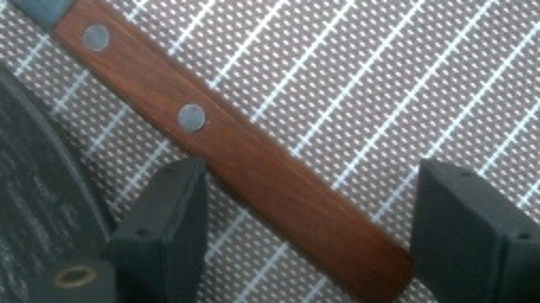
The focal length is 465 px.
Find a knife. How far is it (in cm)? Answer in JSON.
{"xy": [231, 161], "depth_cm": 10.6}
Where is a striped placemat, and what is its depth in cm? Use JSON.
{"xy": [502, 43], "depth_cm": 10.9}
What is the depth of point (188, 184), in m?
0.082
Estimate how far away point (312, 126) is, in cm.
11.1
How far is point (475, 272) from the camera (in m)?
0.071
